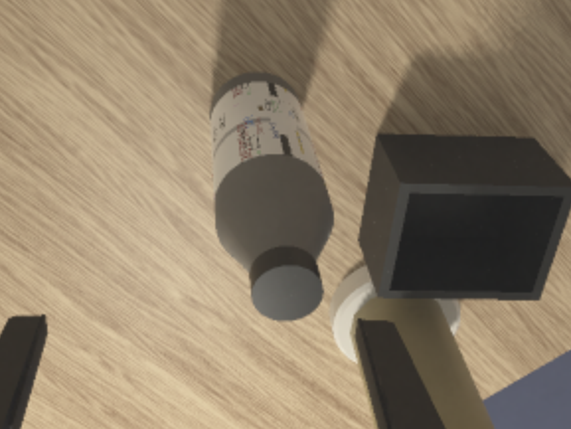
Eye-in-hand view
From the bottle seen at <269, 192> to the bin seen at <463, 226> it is 0.220 m.
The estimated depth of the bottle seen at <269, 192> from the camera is 0.322 m.
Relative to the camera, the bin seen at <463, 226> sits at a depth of 0.502 m.
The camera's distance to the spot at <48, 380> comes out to 0.548 m.
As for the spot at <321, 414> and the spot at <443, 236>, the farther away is the spot at <321, 414>.
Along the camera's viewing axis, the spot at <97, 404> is 0.568 m out.
